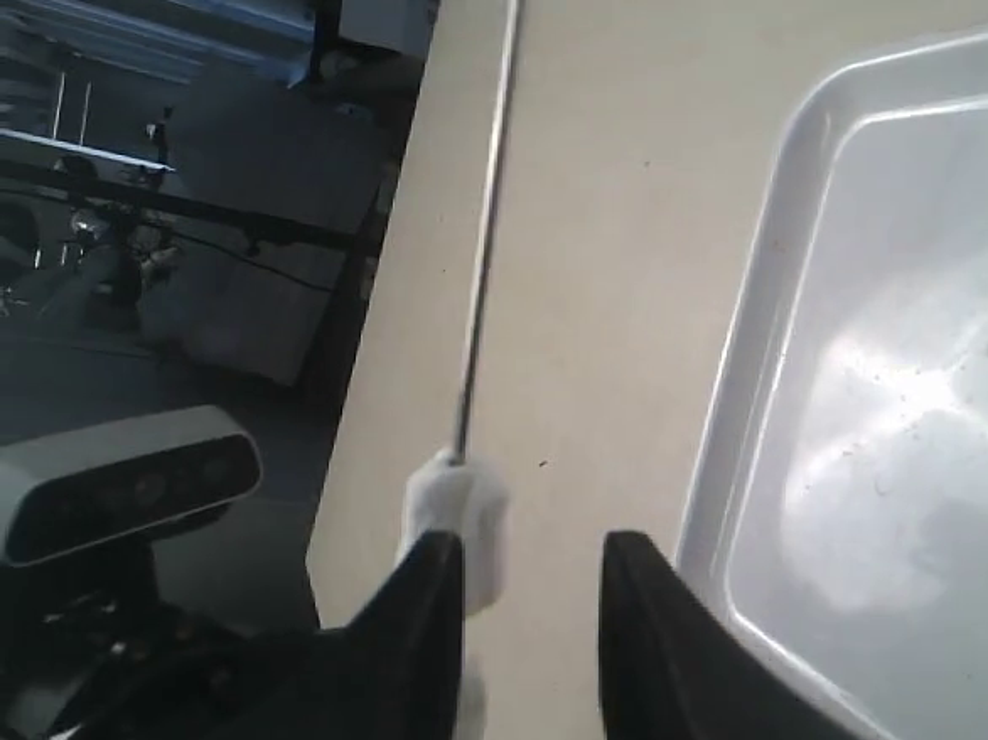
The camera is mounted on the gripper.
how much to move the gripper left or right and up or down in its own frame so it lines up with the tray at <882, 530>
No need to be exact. 9 cm to the right, then 4 cm down
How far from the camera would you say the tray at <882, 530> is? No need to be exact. approximately 22 cm
